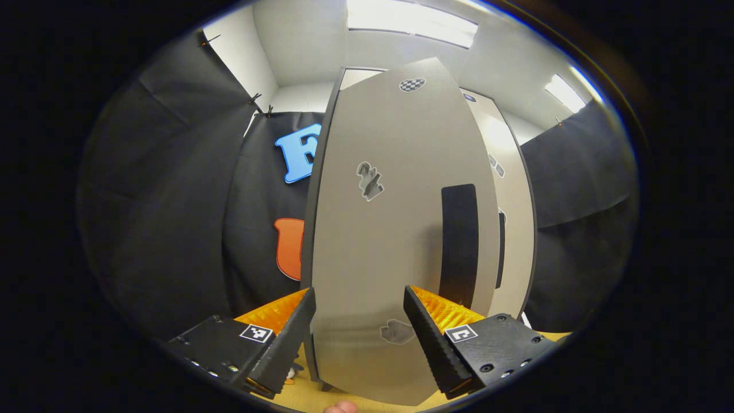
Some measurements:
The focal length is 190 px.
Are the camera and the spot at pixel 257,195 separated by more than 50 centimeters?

Yes.

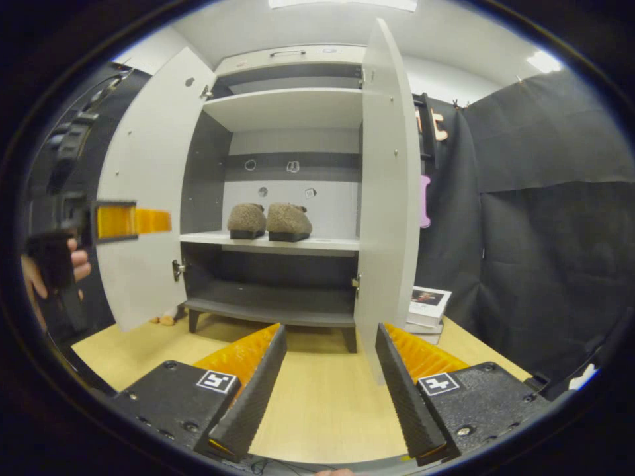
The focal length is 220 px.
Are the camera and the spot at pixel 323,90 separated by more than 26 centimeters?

Yes.

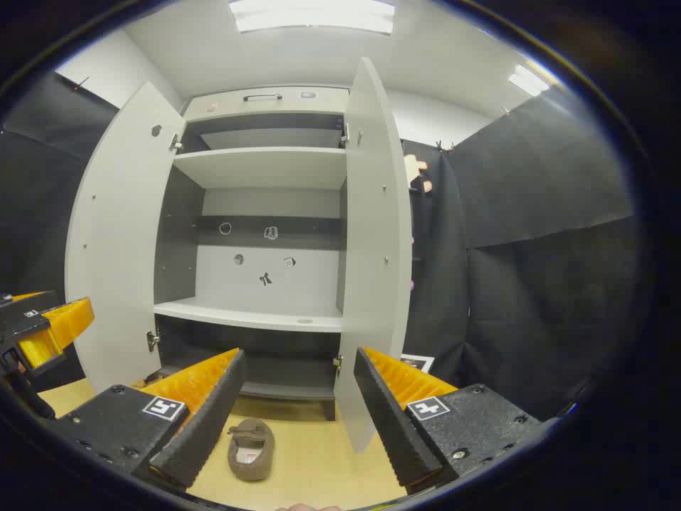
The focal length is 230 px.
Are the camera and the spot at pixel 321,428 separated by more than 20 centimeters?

Yes.

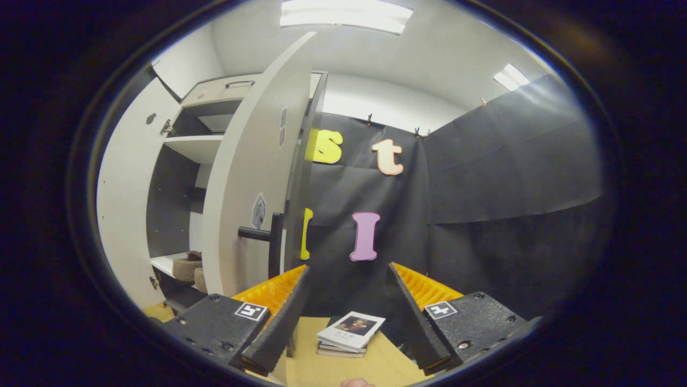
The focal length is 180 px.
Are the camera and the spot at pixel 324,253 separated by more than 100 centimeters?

No.

